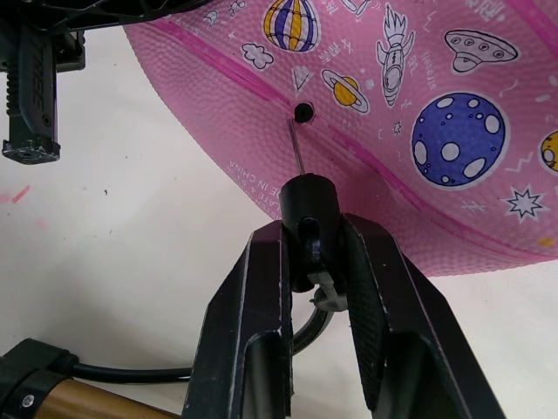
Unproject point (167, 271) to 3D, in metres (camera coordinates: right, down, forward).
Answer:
(-0.059, 0.034, 0.182)

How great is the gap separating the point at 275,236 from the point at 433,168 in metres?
0.047

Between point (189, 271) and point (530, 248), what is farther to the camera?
point (189, 271)

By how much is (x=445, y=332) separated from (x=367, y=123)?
2.65 inches

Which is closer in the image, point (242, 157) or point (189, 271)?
point (242, 157)

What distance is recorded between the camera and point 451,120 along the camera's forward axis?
0.089 m

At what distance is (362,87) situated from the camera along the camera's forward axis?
106mm

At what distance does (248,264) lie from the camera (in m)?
0.074

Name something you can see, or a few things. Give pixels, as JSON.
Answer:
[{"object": "thin needle", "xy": [296, 147]}]

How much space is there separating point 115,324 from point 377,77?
0.174 meters

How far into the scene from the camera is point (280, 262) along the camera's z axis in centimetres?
7.4

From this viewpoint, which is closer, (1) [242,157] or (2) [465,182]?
(2) [465,182]

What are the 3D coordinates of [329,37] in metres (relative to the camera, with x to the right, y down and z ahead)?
(0.015, -0.053, 0.105)

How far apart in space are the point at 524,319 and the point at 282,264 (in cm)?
14.7

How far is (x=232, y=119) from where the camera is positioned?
11.8 cm

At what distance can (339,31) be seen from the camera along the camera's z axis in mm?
105

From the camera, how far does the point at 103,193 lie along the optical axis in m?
0.190

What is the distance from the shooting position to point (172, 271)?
182 mm
